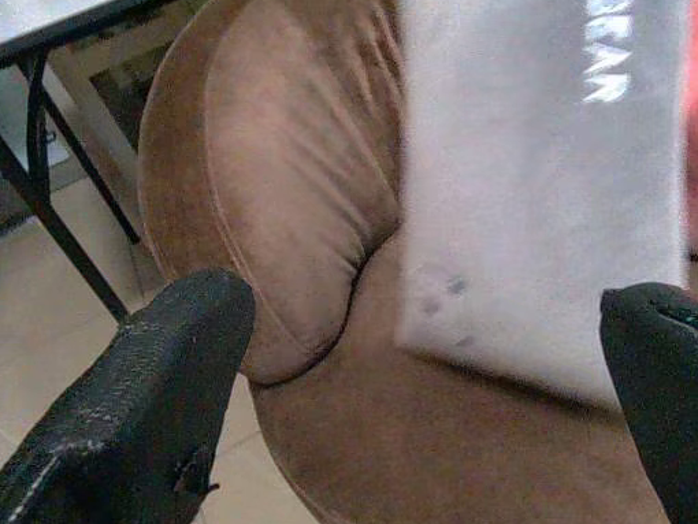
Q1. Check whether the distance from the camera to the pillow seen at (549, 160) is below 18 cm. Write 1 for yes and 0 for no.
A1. 0

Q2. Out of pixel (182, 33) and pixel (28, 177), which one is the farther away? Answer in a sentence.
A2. For pixel (182, 33) versus pixel (28, 177), the deeper object is pixel (28, 177).

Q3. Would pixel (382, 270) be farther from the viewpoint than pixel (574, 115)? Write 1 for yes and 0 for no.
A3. 1

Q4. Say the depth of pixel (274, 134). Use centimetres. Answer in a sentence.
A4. The estimated depth of pixel (274, 134) from the camera is 58.9 cm.

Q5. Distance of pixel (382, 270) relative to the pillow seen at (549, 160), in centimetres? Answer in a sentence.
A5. The segment joining the pillow seen at (549, 160) and pixel (382, 270) has a length of 38.0 cm.

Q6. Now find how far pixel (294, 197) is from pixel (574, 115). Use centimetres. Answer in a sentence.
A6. A string stretched from pixel (574, 115) to pixel (294, 197) would measure 32.5 cm.

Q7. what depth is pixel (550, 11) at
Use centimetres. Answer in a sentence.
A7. From where the picture was taken, pixel (550, 11) is about 32.1 cm away.

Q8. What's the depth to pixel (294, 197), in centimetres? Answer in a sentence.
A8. From the lens, pixel (294, 197) is about 59.1 cm away.

